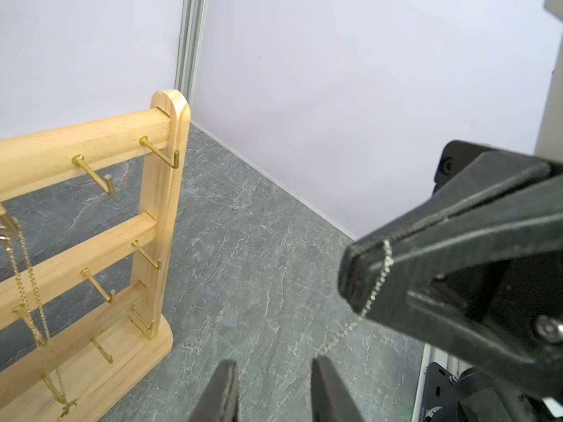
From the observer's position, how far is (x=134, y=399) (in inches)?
12.19

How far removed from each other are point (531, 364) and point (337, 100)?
0.578 meters

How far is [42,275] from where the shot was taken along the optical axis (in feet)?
0.612

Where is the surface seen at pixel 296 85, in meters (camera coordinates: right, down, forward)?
(0.032, -0.249, 0.631)

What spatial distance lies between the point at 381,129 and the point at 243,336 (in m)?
0.430

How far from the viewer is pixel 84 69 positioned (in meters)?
0.545

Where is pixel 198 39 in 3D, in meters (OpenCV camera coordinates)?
(-0.200, -0.385, 0.699)

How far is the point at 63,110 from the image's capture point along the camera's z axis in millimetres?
548

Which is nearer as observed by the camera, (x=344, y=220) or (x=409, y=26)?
(x=409, y=26)

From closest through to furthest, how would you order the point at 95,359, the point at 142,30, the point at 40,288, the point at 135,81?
the point at 40,288 → the point at 95,359 → the point at 142,30 → the point at 135,81

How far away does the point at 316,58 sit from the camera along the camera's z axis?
1.945 feet

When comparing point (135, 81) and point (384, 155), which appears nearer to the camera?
point (384, 155)

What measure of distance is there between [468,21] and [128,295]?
592mm

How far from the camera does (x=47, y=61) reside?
0.486 metres

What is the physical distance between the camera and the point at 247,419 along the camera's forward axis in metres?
0.335

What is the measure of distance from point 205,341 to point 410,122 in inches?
19.19

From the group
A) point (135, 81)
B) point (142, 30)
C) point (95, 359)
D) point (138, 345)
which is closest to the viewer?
point (95, 359)

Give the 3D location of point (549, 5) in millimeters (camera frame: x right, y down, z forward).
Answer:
(71, -51, 81)

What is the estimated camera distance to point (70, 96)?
1.797 ft

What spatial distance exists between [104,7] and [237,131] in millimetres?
345

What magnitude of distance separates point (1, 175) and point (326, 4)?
585 mm

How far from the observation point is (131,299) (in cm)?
28.7

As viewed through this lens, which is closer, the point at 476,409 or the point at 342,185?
the point at 476,409
